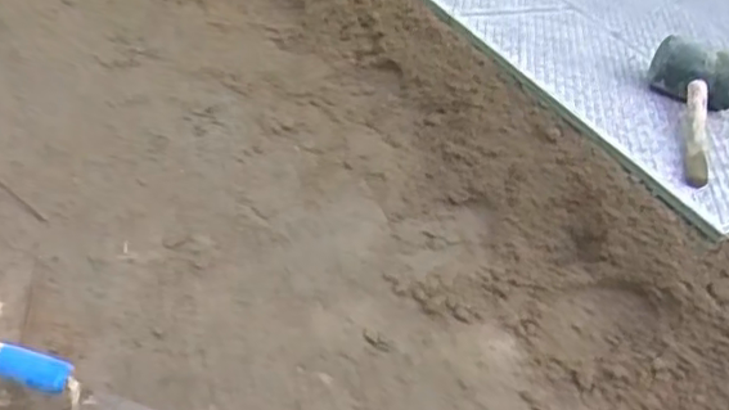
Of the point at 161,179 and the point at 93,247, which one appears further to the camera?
the point at 161,179

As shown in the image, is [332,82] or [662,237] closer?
[662,237]

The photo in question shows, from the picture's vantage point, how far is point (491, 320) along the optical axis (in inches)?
37.86

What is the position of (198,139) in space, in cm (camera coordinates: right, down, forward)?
(-25.7, -10.2, 115.3)

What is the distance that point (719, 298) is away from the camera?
90.2cm

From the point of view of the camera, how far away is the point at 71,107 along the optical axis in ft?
3.753

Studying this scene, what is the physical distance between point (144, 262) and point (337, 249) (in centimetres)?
25.1

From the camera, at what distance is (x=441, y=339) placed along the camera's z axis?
0.928m

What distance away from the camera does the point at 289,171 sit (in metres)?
1.121

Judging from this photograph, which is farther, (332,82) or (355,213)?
(332,82)

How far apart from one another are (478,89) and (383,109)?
0.160 metres

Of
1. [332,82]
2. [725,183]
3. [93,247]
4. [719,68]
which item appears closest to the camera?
[93,247]

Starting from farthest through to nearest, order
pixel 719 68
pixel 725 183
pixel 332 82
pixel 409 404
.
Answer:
pixel 332 82 → pixel 719 68 → pixel 725 183 → pixel 409 404

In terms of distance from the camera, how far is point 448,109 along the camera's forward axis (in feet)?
3.990

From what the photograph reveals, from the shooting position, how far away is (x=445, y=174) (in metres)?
1.158

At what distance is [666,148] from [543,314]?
13.17 inches

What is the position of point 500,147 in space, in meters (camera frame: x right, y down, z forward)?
(0.209, -0.089, 1.158)

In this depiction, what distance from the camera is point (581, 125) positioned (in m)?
1.119

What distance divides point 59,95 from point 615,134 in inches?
33.34

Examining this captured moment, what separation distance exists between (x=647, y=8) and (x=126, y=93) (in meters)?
1.036

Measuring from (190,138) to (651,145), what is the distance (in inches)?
27.05

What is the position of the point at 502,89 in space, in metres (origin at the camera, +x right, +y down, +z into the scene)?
(0.220, -0.185, 1.203)

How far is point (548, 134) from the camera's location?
113.5 centimetres
